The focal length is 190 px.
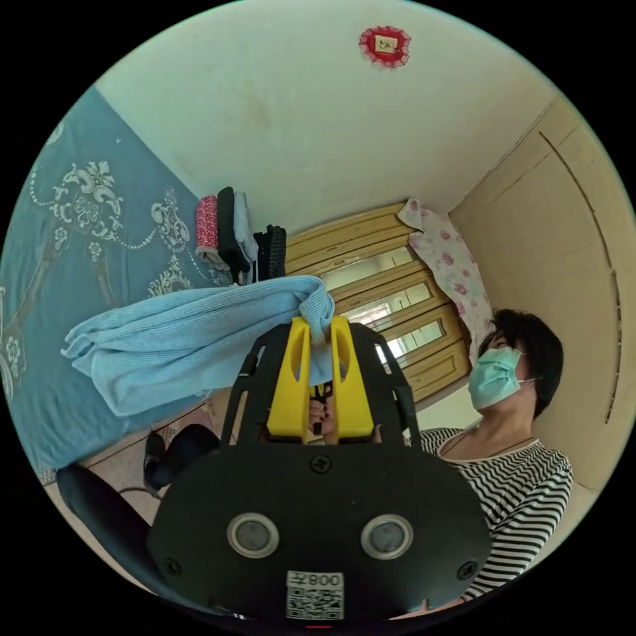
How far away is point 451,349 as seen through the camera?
6.041 ft

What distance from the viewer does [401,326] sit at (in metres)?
1.877

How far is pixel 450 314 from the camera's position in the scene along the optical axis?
186.0cm

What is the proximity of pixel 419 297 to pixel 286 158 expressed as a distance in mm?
1844

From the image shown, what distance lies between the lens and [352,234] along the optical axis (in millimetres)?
1866

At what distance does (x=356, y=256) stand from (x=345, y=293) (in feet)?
1.332

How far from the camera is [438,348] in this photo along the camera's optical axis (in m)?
1.848

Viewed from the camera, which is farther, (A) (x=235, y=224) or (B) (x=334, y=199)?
(B) (x=334, y=199)

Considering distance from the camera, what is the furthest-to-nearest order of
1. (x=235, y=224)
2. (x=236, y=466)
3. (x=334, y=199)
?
(x=334, y=199)
(x=235, y=224)
(x=236, y=466)

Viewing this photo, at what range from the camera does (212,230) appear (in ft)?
2.789

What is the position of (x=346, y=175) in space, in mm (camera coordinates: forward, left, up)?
(1282, -226, 1261)

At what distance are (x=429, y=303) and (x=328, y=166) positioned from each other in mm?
1711

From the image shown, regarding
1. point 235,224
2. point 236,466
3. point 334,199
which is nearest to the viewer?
point 236,466

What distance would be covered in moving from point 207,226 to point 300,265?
1117 mm

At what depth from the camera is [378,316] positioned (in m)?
1.888

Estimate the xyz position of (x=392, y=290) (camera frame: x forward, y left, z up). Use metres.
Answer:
(1.887, -0.784, 0.355)

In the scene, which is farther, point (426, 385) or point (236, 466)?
point (426, 385)

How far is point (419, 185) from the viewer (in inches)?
61.72

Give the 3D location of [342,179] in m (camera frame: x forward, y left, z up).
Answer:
(1.315, -0.201, 1.249)

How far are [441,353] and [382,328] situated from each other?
79.5 centimetres

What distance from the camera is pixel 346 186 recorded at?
1.429 metres

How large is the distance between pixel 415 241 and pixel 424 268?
0.330 m

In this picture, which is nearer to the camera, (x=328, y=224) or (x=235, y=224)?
(x=235, y=224)
